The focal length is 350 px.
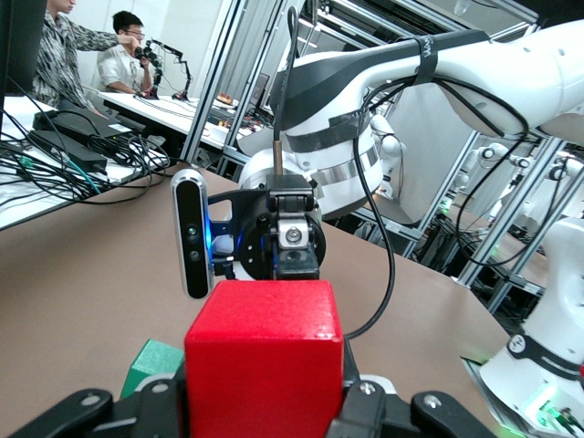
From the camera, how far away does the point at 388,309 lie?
914mm

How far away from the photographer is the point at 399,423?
0.105 meters

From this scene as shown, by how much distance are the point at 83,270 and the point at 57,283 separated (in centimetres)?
5.1

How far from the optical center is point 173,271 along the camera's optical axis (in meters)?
0.673

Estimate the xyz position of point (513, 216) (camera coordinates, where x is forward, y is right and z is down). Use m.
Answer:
(1.475, 0.918, -0.027)

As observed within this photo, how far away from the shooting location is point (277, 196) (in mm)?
274

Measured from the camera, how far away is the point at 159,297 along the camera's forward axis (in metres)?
0.587

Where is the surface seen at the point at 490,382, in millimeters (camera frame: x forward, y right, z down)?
(754, 421, 344)

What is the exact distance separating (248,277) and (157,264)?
1.416 ft

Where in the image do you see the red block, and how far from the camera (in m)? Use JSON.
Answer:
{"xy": [265, 356], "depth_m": 0.112}

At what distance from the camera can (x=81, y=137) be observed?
1019 millimetres

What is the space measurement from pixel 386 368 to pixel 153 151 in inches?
42.42

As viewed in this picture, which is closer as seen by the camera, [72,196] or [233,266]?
[233,266]

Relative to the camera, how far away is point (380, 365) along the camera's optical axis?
67.2 centimetres

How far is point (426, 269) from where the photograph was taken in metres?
1.381

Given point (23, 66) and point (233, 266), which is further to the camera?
point (23, 66)

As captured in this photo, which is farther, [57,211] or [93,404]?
[57,211]

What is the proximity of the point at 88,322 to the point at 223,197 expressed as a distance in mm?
312
